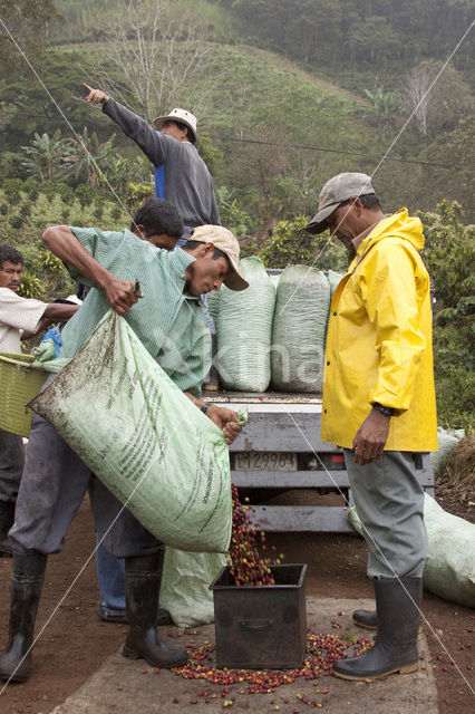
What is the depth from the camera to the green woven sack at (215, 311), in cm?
459.6
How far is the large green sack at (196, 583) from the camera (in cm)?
312.7
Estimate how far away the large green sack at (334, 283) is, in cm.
468.4
